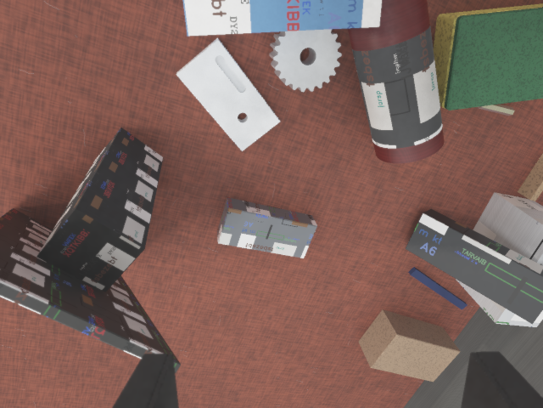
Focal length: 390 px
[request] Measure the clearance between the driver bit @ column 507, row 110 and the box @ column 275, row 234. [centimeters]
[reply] 19.1
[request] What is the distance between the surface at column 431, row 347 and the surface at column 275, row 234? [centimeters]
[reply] 25.6
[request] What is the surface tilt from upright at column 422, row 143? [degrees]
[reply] 89
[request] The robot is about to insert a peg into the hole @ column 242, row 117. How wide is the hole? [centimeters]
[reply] 0.9
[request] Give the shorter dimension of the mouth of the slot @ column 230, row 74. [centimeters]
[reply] 0.7
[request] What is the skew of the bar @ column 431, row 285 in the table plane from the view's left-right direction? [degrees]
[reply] 39
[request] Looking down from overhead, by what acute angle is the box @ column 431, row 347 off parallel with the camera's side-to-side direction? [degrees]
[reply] 26
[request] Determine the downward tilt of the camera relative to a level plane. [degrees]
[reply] 60
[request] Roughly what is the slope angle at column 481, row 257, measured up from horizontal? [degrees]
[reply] 53
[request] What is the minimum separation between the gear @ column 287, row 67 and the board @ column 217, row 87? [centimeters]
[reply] 2.1
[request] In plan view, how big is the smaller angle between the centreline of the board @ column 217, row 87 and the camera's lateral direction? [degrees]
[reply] 54
